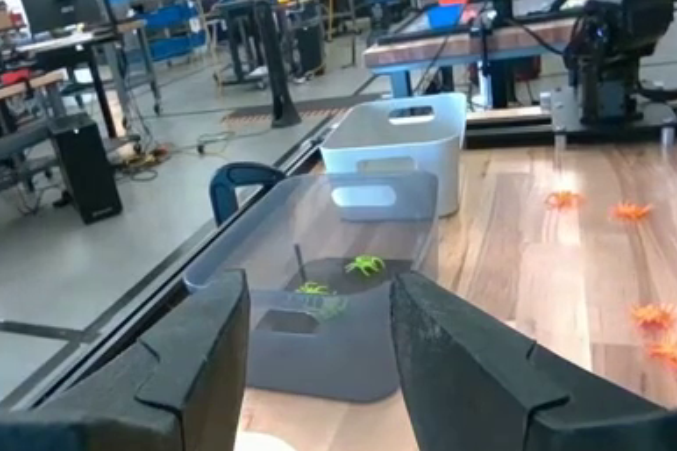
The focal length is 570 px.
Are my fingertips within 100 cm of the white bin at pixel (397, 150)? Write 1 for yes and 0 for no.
1
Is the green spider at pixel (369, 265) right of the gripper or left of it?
Right.
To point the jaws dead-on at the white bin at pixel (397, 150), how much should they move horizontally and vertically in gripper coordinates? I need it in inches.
Right 4.1 in, then down 3.2 in.
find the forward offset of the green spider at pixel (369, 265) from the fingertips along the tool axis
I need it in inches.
13.5 in.
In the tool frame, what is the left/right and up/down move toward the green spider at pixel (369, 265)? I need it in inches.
Right 2.7 in, then down 6.4 in.
